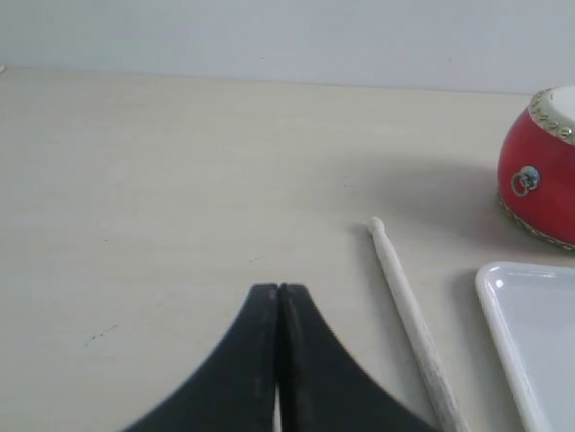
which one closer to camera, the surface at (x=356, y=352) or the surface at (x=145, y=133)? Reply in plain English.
The surface at (x=356, y=352) is closest.
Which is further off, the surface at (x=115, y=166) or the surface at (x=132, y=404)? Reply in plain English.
The surface at (x=115, y=166) is further away.
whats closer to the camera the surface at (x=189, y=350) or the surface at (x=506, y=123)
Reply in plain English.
That's the surface at (x=189, y=350).
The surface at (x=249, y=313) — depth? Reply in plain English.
Estimated at 9.9cm.
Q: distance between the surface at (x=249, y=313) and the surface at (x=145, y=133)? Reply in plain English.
Somewhere around 48.2cm.
